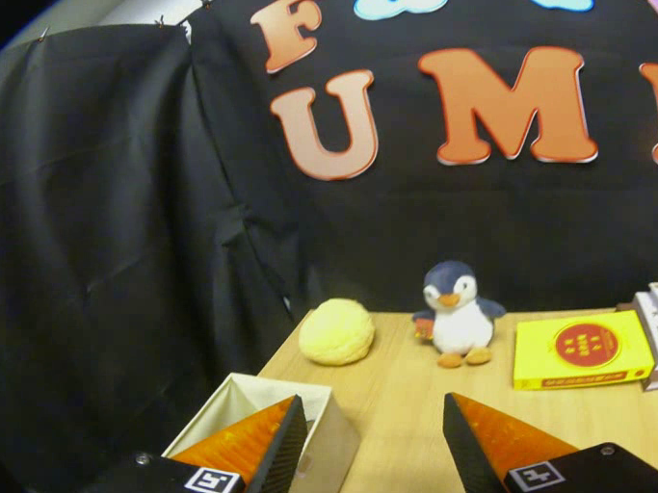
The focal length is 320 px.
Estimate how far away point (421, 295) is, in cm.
90.4
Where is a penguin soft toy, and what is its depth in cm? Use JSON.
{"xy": [456, 312], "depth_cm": 57.8}
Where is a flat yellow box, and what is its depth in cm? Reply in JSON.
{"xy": [581, 350], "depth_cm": 47.5}
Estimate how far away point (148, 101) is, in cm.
63.6
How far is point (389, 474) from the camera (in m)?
0.40
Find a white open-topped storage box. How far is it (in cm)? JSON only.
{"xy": [322, 462], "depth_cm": 33.9}
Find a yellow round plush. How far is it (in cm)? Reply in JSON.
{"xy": [335, 331], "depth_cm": 63.0}
